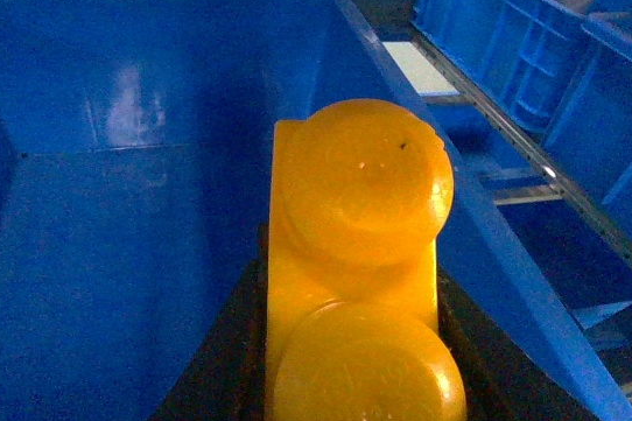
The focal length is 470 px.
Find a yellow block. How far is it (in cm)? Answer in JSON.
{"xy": [363, 196], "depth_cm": 6.8}
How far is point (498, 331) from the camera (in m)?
0.076
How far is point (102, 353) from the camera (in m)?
0.348
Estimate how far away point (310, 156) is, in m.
0.072
